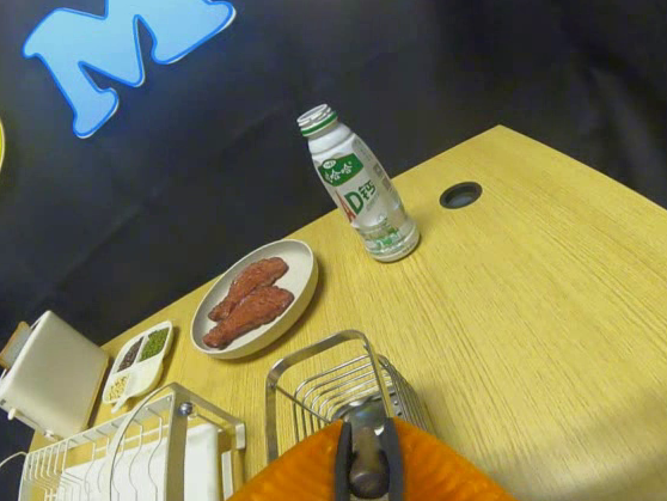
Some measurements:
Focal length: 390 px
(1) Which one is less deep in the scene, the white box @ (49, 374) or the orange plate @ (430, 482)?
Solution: The orange plate.
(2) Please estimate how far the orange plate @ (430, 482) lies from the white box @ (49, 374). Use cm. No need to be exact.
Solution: 63 cm.
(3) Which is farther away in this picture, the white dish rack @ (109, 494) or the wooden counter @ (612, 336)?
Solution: The white dish rack.
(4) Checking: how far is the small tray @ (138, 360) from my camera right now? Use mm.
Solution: 511 mm.
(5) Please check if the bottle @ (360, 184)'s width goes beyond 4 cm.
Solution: Yes.
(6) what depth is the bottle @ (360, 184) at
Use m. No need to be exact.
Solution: 0.36 m.
